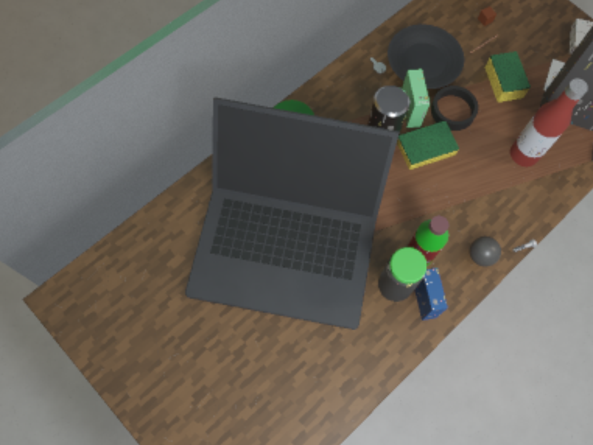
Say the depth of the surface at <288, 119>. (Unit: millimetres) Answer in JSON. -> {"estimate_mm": 981}
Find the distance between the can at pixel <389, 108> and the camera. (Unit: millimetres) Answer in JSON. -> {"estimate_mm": 1052}
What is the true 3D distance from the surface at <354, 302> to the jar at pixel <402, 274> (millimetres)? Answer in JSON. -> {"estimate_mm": 137}
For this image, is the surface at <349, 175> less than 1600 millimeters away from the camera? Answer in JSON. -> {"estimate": true}
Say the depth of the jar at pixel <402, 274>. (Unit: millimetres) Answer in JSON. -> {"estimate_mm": 928}
